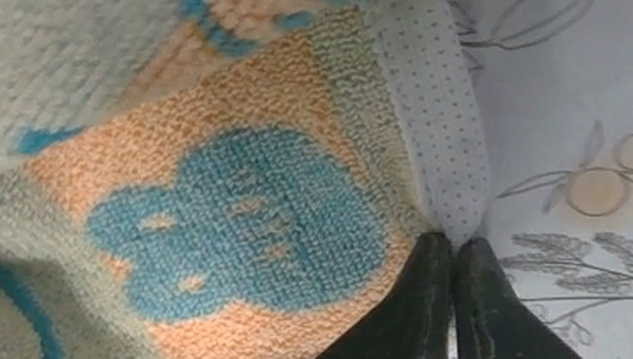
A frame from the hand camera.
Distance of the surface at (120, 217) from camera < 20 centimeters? Yes
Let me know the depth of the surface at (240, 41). About 11.9 centimeters
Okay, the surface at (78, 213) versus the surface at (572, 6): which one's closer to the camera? The surface at (572, 6)
